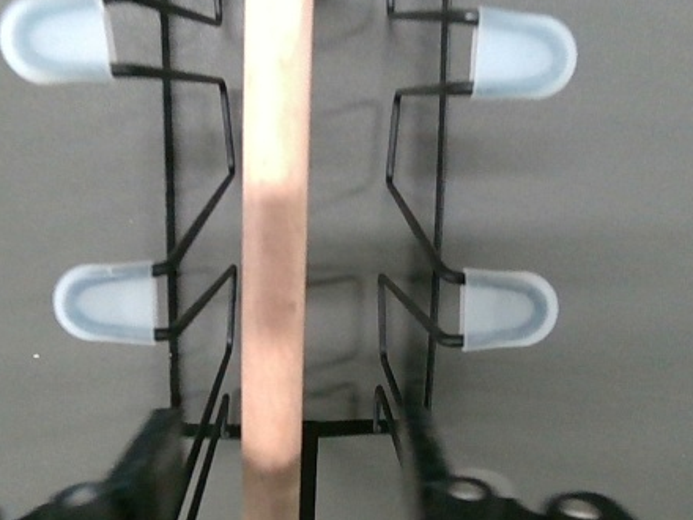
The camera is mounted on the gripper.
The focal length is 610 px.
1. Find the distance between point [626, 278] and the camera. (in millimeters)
314 mm
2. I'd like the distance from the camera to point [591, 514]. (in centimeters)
10.6 cm
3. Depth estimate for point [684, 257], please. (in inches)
12.3 in
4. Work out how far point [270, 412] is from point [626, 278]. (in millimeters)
244 mm
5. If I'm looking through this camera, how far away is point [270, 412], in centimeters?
13.0 cm
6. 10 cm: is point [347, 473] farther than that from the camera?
yes
